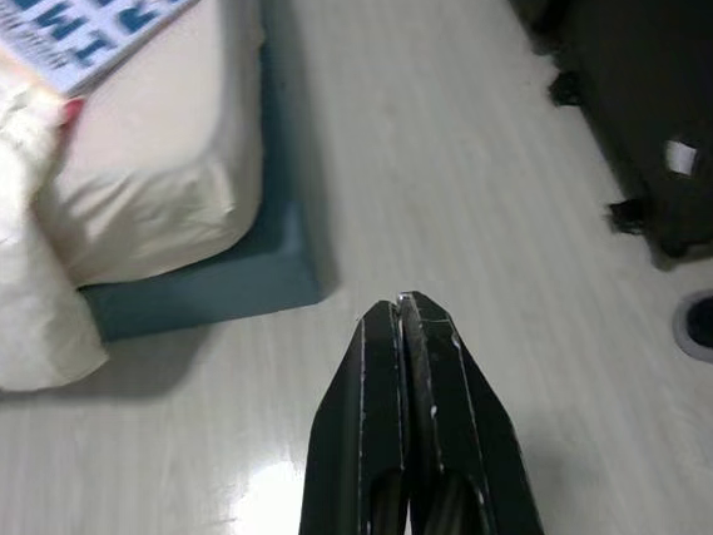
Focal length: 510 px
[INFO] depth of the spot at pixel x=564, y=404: 76.1 cm
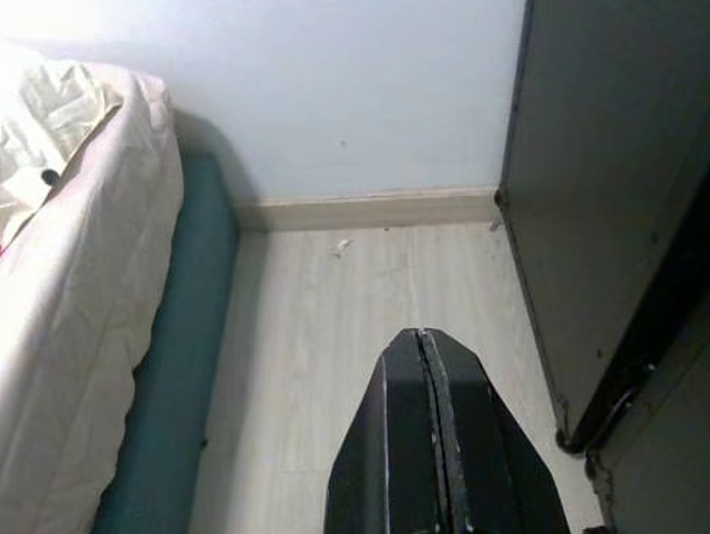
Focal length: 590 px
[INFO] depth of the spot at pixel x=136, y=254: 72.0 cm
